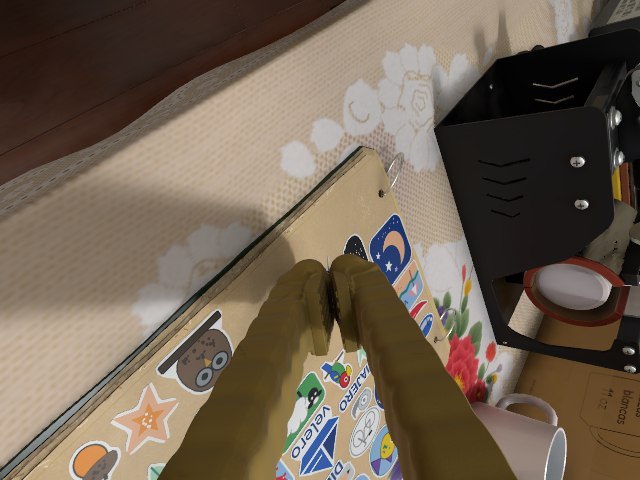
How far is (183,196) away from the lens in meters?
0.23

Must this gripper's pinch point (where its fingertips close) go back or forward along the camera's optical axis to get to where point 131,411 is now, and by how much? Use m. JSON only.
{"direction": "back", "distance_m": 0.025}

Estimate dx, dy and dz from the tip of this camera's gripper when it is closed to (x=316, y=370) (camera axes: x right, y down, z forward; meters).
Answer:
(-0.009, 0.061, 0.069)

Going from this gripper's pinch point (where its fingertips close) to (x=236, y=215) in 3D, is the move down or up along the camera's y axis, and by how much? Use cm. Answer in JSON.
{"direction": "up", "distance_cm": 4.5}

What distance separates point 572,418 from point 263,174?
0.53 meters

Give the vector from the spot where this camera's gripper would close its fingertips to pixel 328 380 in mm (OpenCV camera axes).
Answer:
(0, 71, 78)

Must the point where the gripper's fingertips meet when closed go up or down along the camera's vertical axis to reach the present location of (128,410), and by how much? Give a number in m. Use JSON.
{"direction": "down", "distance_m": 0.051}

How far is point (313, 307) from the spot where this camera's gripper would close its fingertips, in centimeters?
3.7

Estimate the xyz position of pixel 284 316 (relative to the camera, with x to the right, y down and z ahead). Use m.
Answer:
(-0.014, 0.031, 0.174)

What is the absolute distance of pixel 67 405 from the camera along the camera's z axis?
19.3 cm

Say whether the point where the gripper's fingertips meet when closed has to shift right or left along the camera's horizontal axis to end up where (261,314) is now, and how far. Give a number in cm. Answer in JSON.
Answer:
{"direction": "left", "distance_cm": 3.1}

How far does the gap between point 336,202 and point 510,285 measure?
370 mm

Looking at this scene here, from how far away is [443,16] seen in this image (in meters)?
0.42

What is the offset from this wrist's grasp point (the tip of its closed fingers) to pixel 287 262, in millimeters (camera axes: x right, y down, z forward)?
(-27, -16, 44)

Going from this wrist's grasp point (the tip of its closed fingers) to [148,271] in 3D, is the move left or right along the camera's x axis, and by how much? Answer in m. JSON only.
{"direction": "left", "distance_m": 0.093}

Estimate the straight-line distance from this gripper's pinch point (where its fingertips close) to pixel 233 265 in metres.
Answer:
0.06

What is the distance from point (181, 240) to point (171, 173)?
0.04m

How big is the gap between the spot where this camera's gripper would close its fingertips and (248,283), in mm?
54

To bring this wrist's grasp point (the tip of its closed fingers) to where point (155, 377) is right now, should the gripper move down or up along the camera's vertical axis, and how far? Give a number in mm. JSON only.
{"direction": "down", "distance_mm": 39}

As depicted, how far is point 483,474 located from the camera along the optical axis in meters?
0.08
